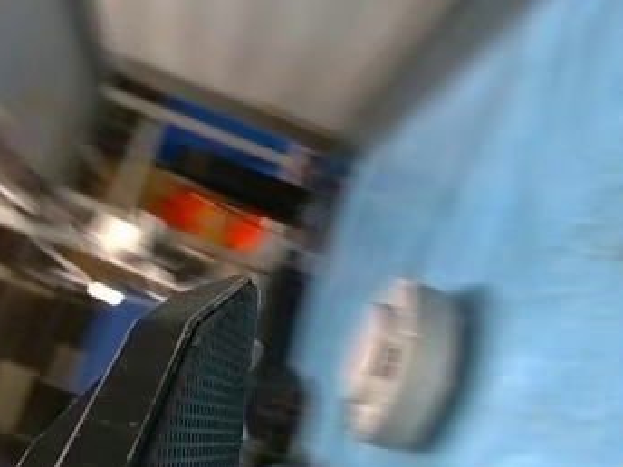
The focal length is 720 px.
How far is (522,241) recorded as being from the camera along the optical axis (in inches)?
14.20

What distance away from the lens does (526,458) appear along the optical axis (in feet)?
0.908

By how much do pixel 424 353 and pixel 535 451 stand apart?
0.328 ft

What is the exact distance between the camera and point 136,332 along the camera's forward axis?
82 millimetres

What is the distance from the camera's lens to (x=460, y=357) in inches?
15.05

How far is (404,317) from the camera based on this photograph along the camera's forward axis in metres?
0.371

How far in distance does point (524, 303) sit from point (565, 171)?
0.070 metres

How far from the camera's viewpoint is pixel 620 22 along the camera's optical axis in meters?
0.344

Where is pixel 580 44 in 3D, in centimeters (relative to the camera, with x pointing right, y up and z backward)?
(15.1, 10.6, -38.5)

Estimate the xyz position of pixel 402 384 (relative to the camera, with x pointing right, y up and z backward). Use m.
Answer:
(0.048, -0.078, -0.361)

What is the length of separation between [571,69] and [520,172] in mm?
64

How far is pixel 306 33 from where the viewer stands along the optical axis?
0.891m

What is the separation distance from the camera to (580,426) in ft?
0.814

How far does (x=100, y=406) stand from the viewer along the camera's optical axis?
71 millimetres

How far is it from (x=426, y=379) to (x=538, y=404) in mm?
88

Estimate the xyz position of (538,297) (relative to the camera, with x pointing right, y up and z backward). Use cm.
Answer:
(10.6, -3.0, -32.1)

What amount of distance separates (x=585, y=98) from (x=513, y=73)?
5.46 inches
